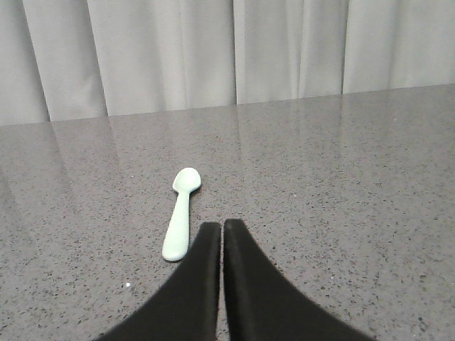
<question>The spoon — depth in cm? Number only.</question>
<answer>41</answer>
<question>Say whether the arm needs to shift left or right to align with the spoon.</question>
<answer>left</answer>
